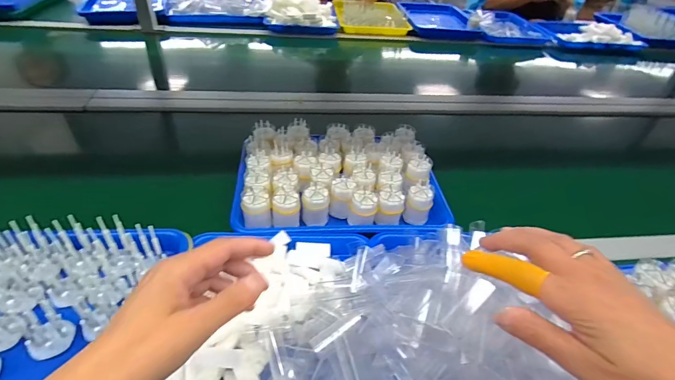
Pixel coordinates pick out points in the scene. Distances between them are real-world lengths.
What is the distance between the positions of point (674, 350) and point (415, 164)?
1.428 ft

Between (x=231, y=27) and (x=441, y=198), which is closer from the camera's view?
(x=441, y=198)

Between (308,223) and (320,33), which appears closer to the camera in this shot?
(308,223)

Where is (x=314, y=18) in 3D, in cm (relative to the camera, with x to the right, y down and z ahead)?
(-7.7, -58.2, 125.7)

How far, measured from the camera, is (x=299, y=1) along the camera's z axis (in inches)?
49.95

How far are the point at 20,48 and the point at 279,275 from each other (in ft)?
6.659

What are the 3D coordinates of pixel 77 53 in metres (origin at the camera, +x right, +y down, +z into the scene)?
(-1.346, -0.706, 1.929)

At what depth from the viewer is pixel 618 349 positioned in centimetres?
21.9

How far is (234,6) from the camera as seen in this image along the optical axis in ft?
4.244

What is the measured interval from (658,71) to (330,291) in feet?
6.579

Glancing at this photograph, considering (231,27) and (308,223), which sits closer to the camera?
(308,223)

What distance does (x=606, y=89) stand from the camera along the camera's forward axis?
6.126 feet

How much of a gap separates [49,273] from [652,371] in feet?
1.751

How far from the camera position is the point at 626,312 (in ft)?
0.747

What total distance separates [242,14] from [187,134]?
496 millimetres

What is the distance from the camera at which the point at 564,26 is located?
167.5 centimetres

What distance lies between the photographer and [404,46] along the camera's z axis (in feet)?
4.663

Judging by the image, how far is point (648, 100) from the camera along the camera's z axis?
68.93 inches

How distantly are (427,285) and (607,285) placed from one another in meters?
0.167

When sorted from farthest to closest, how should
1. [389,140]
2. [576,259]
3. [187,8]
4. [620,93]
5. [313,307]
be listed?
[620,93] > [187,8] > [389,140] > [313,307] > [576,259]

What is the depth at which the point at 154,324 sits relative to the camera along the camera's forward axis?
234 mm

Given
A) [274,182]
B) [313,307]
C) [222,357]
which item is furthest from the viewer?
[274,182]

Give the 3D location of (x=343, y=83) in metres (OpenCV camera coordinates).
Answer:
(0.027, -0.497, 1.741)
